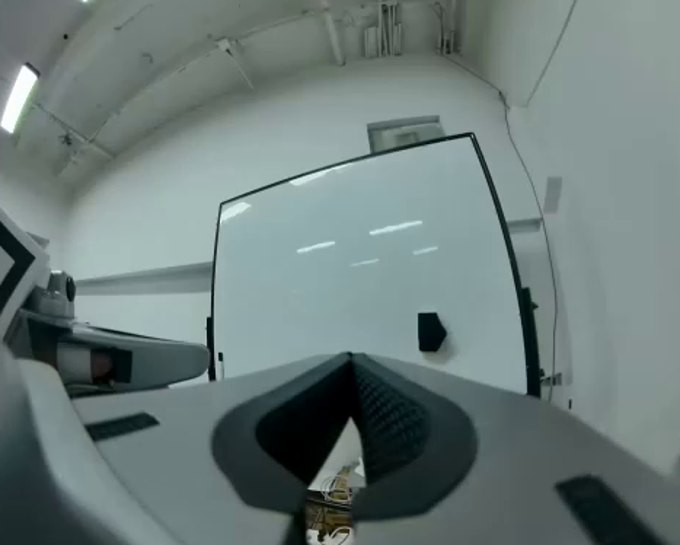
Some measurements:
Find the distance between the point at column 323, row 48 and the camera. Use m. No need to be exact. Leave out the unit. 1.3
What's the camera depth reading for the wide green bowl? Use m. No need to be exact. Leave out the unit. wide green bowl not visible
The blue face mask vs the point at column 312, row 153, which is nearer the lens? not in this picture
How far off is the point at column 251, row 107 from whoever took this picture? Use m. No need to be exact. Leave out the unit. 1.5
